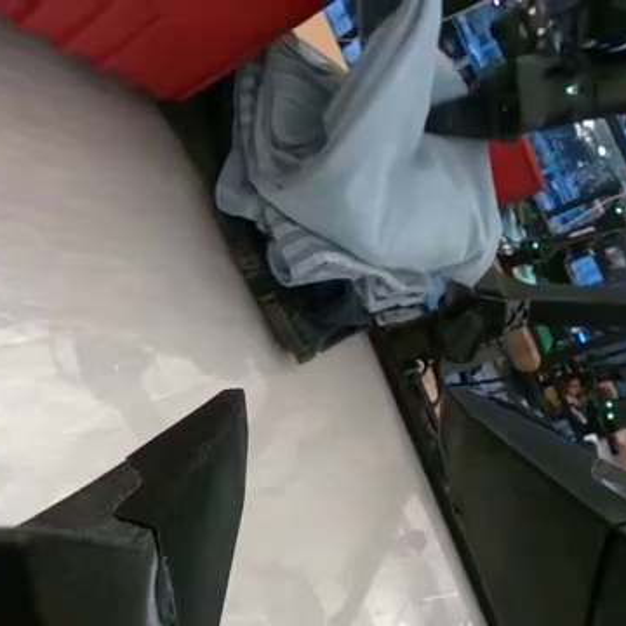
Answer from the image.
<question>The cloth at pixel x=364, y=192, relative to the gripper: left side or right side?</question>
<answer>right</answer>
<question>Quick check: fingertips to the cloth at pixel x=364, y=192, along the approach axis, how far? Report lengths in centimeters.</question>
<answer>33.5</answer>
